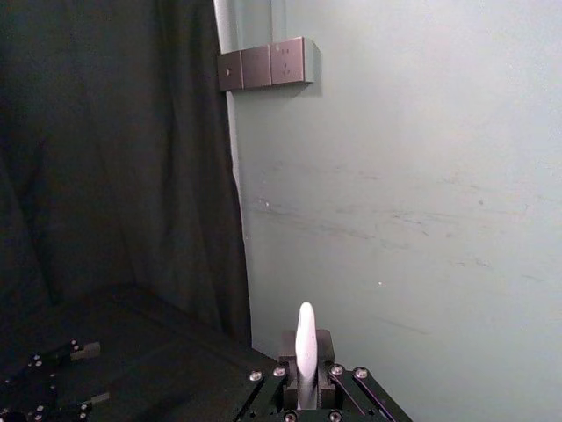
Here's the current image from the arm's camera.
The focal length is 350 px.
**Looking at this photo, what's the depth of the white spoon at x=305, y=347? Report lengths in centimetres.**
14.1

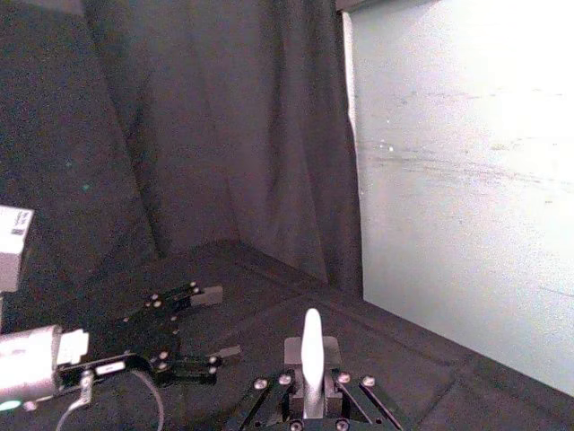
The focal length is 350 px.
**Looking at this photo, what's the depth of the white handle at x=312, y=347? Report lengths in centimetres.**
14.2

